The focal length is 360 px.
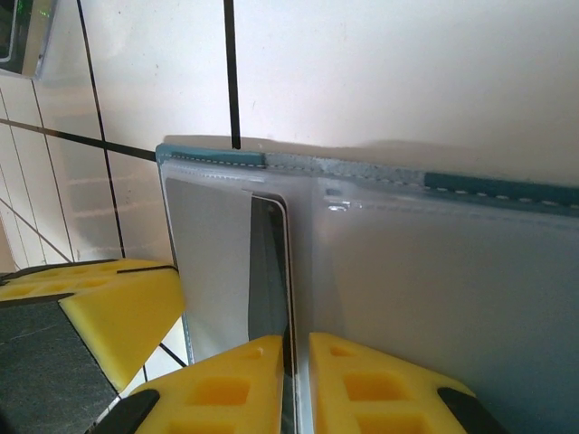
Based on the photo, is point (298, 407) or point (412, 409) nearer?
point (412, 409)

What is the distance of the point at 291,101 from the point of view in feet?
0.275

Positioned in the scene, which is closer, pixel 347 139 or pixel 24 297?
pixel 347 139

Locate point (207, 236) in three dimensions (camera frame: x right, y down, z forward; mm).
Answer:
(-26, 5, 112)

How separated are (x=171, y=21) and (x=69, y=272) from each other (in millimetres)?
102

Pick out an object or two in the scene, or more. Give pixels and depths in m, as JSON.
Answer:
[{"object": "thin dark card", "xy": [268, 271], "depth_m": 0.093}]

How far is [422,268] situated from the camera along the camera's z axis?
6.6 cm

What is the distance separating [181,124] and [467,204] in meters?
0.093

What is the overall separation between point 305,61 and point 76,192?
19.5 centimetres

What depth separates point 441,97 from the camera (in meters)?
0.061

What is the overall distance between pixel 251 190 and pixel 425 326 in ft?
0.166

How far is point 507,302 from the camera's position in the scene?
5.9 cm

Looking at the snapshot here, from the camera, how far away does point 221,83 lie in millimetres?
100

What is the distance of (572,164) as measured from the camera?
0.051 metres

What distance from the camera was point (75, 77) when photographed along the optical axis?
0.172m

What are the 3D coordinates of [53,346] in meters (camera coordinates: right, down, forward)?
(-0.071, 0.038, 0.107)

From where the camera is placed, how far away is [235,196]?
0.096 metres

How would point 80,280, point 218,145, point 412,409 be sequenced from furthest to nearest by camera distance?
point 80,280
point 218,145
point 412,409
